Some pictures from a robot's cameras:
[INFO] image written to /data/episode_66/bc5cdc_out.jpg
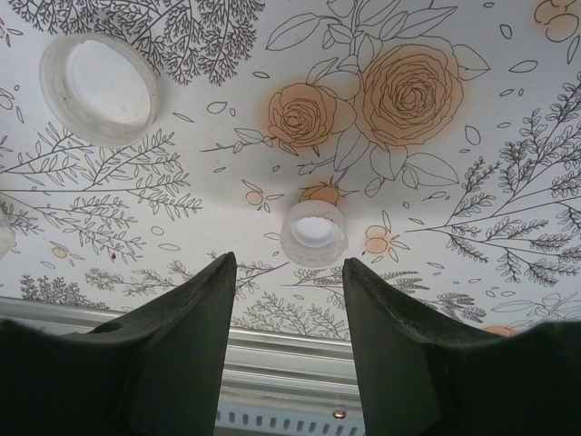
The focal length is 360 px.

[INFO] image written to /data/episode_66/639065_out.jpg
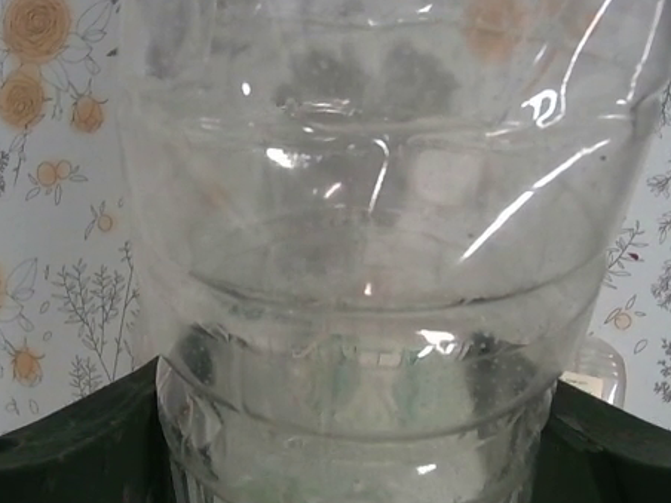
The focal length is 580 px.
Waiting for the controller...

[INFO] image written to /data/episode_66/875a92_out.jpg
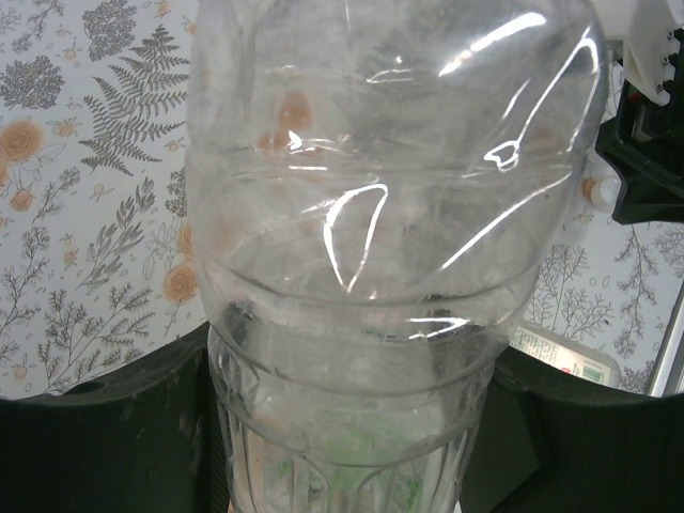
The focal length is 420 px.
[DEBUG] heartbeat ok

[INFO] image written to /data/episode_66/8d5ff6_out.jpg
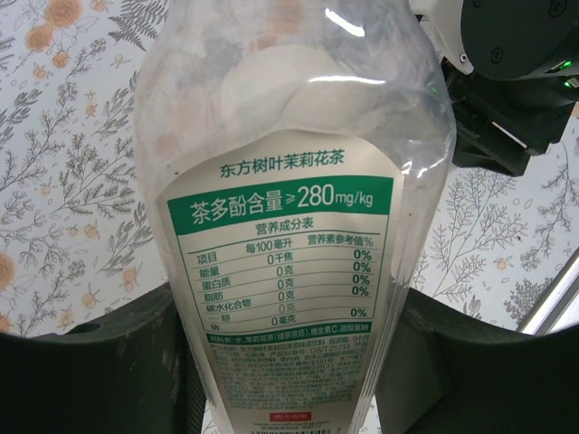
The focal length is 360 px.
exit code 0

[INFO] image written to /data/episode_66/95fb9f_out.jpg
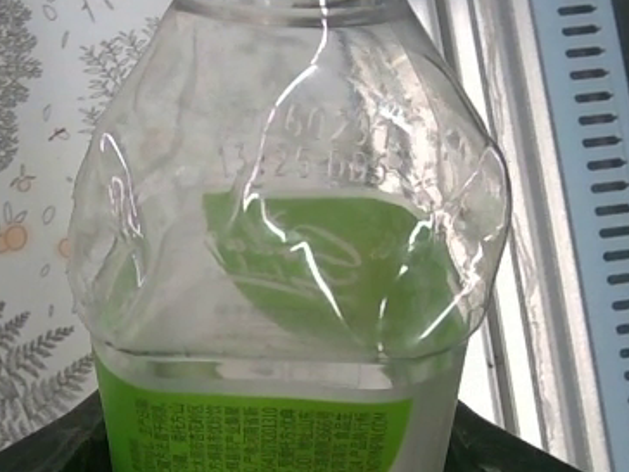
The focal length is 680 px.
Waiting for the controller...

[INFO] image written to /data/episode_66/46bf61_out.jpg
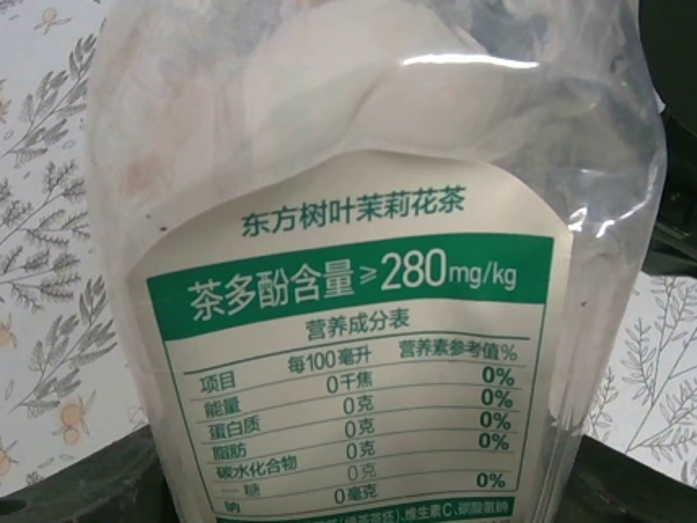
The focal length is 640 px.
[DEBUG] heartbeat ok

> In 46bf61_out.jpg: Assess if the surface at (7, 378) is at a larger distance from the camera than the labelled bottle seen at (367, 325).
Yes.
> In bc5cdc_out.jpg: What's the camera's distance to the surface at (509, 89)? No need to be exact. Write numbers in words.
Five inches.
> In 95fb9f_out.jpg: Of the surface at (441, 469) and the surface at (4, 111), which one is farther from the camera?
The surface at (4, 111).
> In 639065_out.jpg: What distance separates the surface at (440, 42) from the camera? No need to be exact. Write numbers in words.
Eleven inches.
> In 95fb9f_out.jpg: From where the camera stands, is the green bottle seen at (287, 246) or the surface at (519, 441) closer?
The green bottle seen at (287, 246).
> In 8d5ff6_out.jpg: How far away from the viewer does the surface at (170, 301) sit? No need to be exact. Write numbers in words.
Four inches.
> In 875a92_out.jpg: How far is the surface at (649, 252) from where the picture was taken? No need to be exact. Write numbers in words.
Fourteen inches.
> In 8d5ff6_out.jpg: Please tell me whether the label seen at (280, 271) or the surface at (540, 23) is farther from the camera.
The surface at (540, 23).
